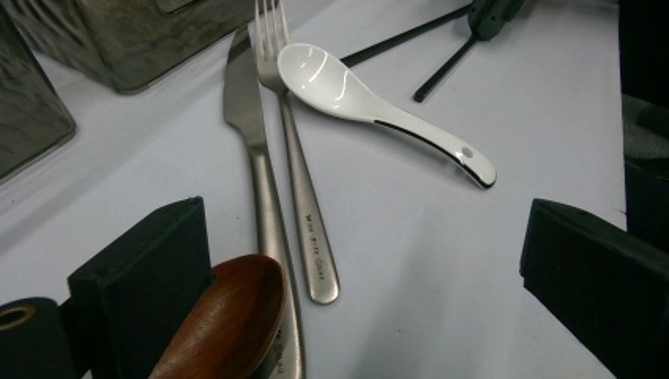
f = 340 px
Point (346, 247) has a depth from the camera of 148 millimeters.
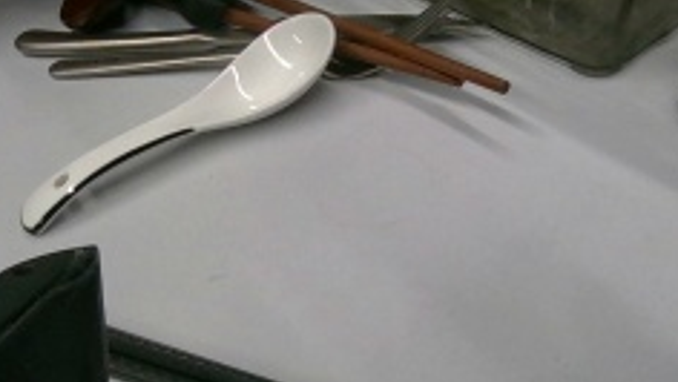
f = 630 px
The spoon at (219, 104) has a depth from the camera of 238 millimeters.
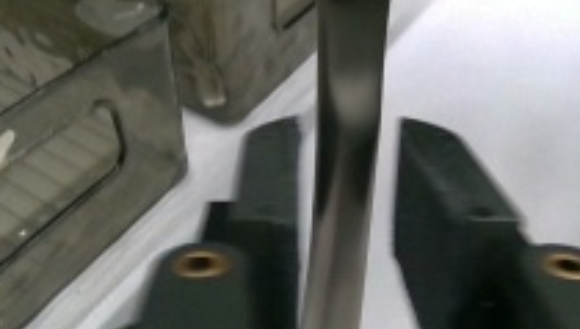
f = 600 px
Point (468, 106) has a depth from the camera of 284 millimeters.
